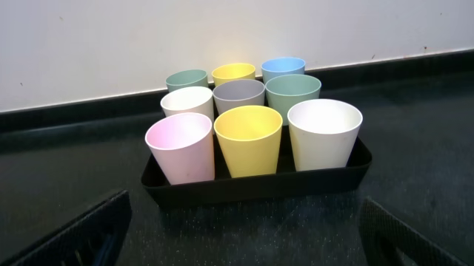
estimated width of the pink cup at 181,148:
7 centimeters
the white cup at 324,134 physical width:
7 centimeters
width (the yellow cup at 248,140):
6 centimeters
the pink cup at 181,148 to the tray at 252,188 dist:
9 centimeters
the white cup at 324,134 distance from the yellow cup at 248,140:
7 centimeters
